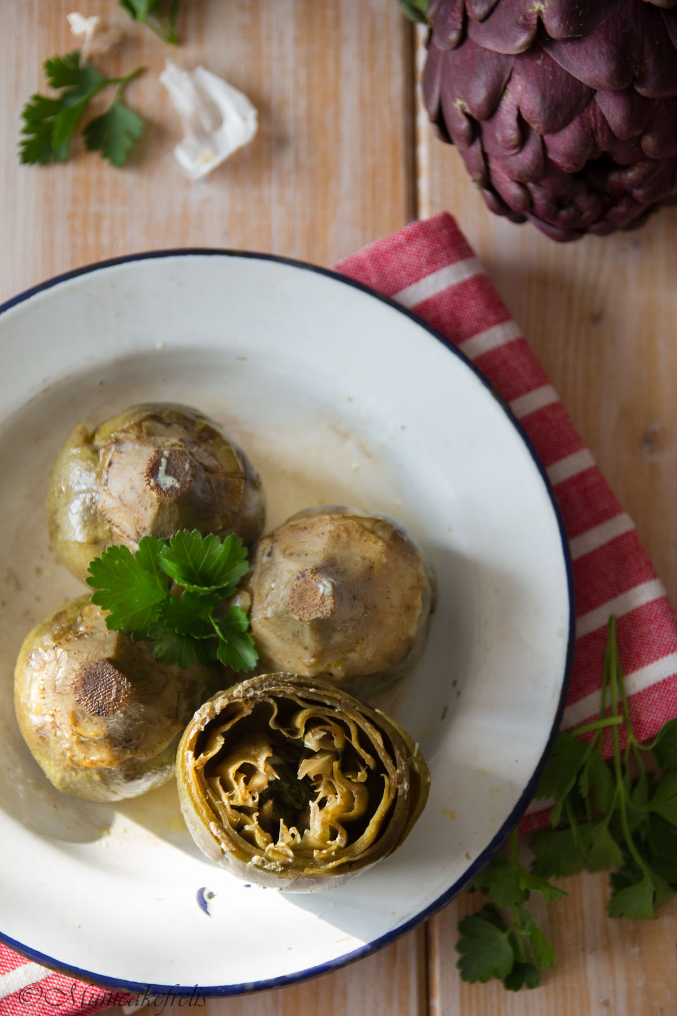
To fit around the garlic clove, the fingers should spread 2.6 cm.
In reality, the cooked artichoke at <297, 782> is 6.9 cm wide.
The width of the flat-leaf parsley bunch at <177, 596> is 5.1 cm.
